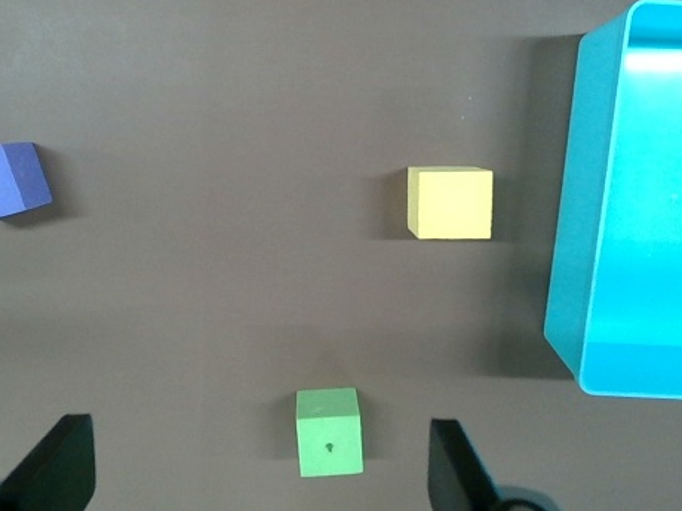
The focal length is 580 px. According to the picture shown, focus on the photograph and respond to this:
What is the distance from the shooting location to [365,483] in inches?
24.85

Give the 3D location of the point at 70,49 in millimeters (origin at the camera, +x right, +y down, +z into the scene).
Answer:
(-255, -194, 514)

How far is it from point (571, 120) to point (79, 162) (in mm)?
476

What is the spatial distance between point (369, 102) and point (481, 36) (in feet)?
0.395

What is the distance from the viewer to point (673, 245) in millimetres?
589

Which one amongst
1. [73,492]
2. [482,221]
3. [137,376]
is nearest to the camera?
[73,492]

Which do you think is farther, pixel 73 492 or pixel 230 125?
pixel 230 125

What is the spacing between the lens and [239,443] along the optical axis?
613 millimetres

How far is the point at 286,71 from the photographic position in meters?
0.531

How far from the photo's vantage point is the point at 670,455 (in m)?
0.644

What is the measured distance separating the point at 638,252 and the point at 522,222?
12.1cm

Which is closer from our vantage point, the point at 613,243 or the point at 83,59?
the point at 83,59

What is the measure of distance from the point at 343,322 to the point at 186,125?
0.819 ft

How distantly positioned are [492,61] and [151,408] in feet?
1.601

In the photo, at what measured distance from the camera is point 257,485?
2.052ft

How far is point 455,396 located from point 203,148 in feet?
1.183

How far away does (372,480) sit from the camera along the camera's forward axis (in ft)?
2.070

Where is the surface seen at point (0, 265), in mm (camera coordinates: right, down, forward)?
(-343, 11, 556)

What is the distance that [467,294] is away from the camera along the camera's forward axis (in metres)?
0.590

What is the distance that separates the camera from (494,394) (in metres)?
0.616

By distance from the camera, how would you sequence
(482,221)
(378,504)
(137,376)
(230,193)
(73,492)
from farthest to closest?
(378,504), (137,376), (230,193), (482,221), (73,492)

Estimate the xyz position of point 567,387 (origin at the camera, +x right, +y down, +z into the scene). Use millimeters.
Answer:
(234, 137, 619)

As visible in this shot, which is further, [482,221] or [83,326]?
[83,326]
